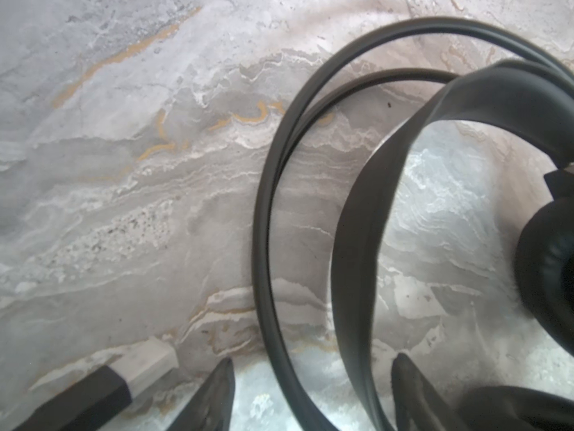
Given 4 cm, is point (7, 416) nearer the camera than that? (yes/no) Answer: No.
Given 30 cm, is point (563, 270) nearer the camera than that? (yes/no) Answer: Yes.
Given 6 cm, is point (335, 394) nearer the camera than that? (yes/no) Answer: No.
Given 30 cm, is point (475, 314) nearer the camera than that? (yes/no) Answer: Yes.
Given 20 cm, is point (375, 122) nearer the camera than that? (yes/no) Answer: Yes.
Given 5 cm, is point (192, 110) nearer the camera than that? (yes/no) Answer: No.
